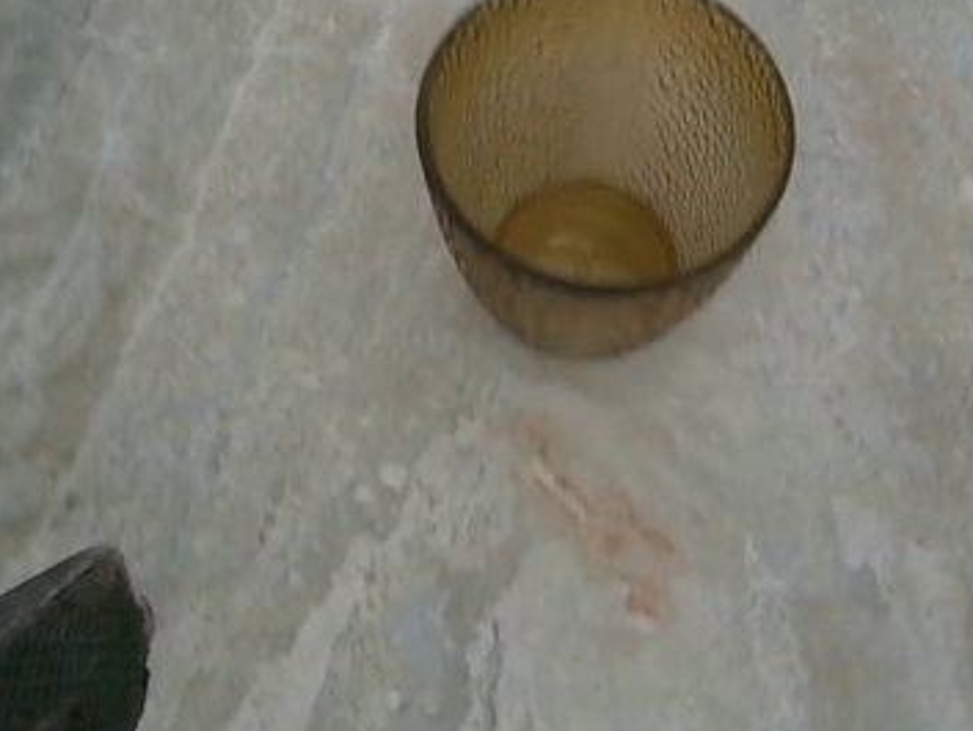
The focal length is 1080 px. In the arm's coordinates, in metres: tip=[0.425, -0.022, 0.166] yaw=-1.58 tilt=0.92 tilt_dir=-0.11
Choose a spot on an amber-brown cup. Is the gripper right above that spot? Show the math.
Amber-brown cup: at (605, 111)
Going straight down, the gripper lands at: (572, 691)
Gap right in the picture ≈ 0.002 m
Gap up in the picture ≈ 0.126 m
Picture right, in the arm's axes = (cos(yaw), sin(yaw)) = (cos(-1.58), sin(-1.58)) = (-0.009, -1.000)
Picture up, in the arm's axes = (-sin(yaw), cos(yaw)) = (1.000, -0.009)
Move = gap right × picture right + gap up × picture up = 0.002 × (-0.009, -1.000) + 0.126 × (1.000, -0.009) = (0.126, -0.003) m
Target = tip + move = (0.425, -0.022) + (0.126, -0.003) = (0.551, -0.025) m
Distance to move = √(0.126² + (-0.003)²) = 0.126 m
Lined up (within 0.02 m)? 0.126 ≥ 0.02, so no
